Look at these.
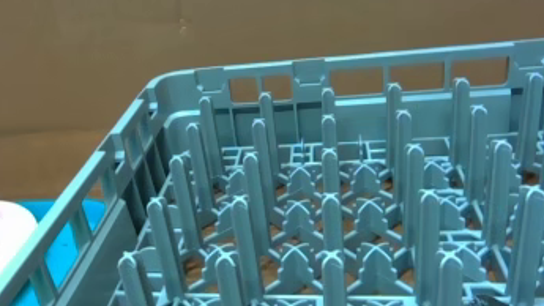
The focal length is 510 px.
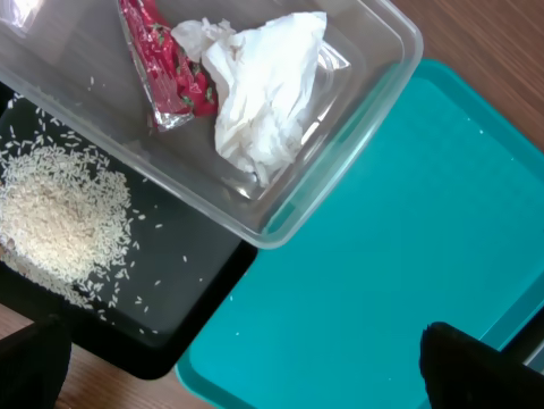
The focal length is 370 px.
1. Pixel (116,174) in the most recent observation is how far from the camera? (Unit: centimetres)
~34.2 cm
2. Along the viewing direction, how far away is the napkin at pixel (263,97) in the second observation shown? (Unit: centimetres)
~30.2 cm
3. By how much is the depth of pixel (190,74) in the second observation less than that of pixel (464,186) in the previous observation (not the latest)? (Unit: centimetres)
12.6 cm
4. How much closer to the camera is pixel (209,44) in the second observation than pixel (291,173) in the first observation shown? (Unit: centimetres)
16.0 cm
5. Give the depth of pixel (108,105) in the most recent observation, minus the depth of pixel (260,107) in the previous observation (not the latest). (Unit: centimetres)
-14.7 cm
